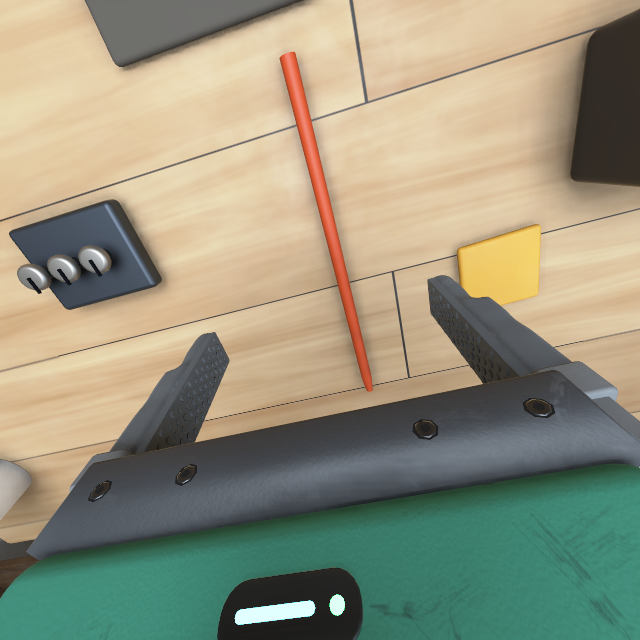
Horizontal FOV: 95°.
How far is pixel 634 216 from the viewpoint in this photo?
26.7 cm

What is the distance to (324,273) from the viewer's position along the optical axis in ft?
0.947

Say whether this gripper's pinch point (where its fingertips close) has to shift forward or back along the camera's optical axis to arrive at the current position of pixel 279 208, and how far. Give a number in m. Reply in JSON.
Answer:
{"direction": "forward", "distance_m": 0.106}

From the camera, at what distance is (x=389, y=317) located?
314 mm

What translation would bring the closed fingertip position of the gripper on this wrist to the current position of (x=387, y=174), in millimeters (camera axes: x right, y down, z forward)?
(56, -125, 95)

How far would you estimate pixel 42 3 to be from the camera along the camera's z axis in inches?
7.68

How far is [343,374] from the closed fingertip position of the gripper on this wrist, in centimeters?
20.9

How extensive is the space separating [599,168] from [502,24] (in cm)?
12.4

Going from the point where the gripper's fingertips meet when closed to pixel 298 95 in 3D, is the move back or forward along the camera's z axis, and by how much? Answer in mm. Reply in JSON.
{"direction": "forward", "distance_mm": 59}

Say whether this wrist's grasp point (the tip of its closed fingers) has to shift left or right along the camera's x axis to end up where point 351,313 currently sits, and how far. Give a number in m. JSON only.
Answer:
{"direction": "right", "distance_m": 0.031}

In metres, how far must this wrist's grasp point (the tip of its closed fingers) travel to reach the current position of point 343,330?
0.170

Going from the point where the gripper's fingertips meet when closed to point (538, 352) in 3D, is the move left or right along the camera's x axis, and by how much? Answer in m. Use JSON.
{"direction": "right", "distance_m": 0.060}

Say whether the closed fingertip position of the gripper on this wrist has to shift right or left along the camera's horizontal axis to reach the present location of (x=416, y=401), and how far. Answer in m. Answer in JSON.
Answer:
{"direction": "right", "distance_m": 0.020}

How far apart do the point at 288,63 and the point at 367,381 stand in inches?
11.67

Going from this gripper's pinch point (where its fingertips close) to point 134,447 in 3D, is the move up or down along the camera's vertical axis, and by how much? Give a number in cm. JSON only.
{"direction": "down", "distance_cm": 3.9}

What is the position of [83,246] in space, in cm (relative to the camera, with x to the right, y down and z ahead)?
(-20.7, -6.4, 25.5)

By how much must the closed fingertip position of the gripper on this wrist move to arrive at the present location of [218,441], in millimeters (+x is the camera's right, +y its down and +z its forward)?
(-24, 27, -85)

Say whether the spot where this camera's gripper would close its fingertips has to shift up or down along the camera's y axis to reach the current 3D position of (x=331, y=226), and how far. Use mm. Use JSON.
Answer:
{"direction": "up", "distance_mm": 83}

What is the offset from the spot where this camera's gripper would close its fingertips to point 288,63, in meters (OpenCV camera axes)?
(-0.023, -0.179, 0.050)
